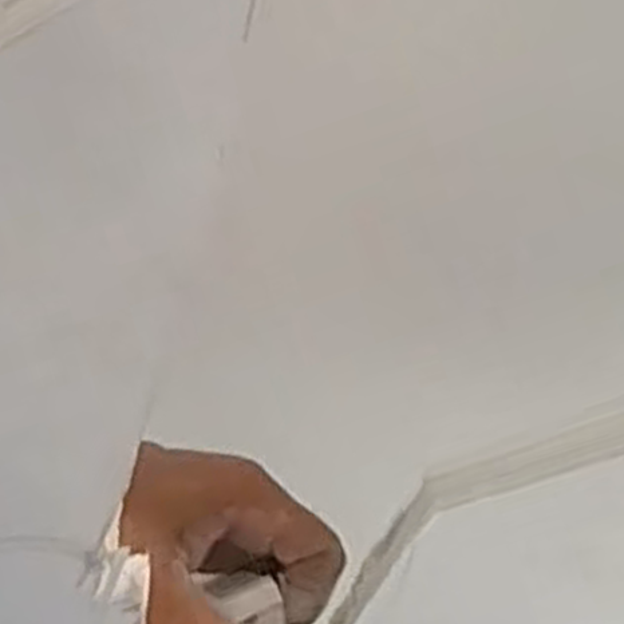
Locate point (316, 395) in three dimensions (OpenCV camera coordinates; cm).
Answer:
(0.2, 3.6, 46.0)

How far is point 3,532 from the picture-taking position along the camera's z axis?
0.915 feet

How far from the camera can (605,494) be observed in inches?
10.96

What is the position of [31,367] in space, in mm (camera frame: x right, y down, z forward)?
(-57, 11, 217)

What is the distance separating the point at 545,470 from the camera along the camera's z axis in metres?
0.268

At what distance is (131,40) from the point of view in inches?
5.97

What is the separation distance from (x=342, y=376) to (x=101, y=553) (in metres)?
0.185

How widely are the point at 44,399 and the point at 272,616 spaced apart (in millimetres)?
211

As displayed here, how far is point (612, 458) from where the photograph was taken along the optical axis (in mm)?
261

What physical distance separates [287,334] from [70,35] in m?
0.298

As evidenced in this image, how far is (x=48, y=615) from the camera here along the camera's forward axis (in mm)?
326

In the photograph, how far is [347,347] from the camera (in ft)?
1.466

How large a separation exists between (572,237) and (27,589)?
241mm

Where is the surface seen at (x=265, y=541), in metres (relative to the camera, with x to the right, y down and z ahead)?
(-0.018, 0.088, 0.415)

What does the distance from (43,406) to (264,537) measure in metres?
0.198

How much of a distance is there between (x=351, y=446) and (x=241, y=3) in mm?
330

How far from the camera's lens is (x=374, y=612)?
0.338 m

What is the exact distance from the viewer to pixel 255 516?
40.9 centimetres
